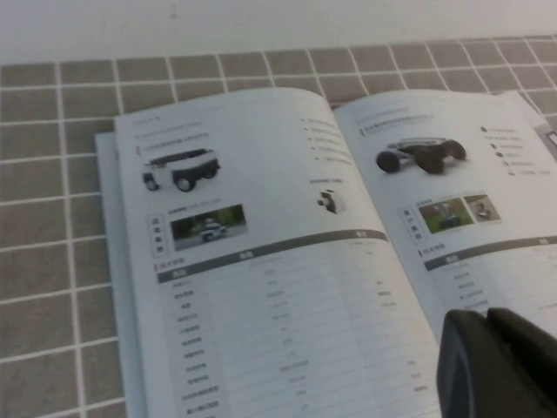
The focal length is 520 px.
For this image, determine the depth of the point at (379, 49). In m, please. 0.583 metres
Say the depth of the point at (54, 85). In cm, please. 46.4 centimetres
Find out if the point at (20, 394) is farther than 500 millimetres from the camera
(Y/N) N
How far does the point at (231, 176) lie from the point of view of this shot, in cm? 39.8 centimetres
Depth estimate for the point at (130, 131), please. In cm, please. 42.3 centimetres
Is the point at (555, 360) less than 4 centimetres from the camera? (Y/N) N
